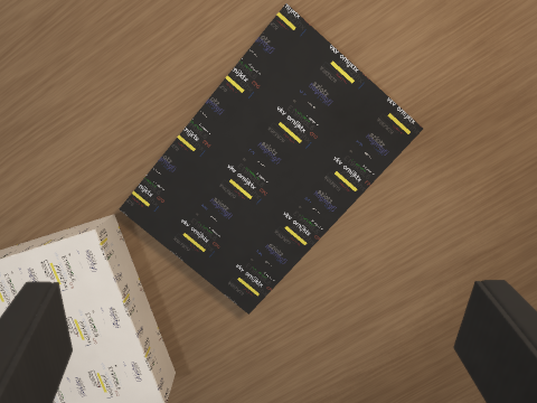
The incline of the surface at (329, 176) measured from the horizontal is 0°.
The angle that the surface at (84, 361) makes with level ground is 0°.
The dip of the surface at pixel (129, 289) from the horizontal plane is 90°.
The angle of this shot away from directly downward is 12°.
